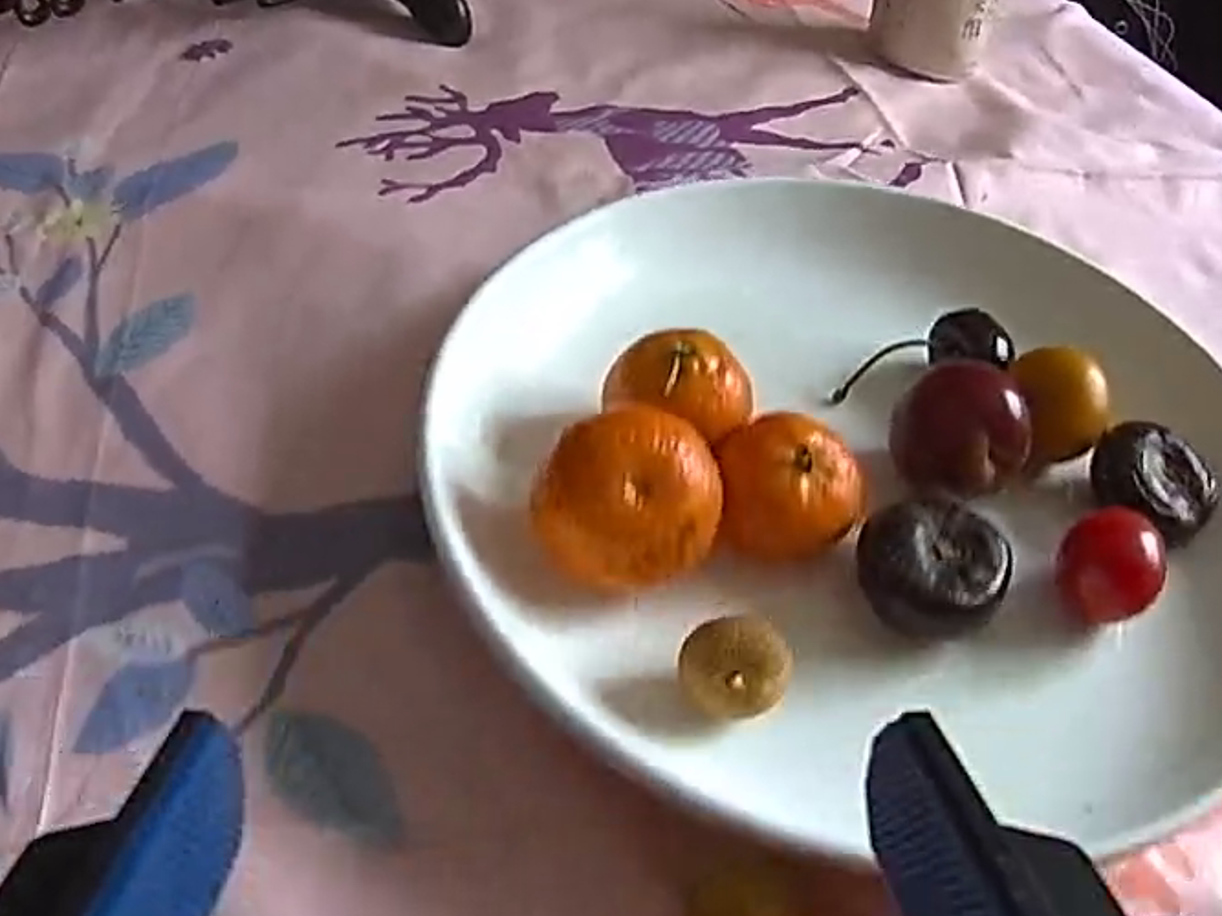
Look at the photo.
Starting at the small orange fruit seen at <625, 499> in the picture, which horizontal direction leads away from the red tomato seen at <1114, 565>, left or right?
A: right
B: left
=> B: left
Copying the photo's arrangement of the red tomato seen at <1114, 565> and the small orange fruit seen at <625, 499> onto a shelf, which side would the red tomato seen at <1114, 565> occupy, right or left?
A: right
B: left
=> A: right
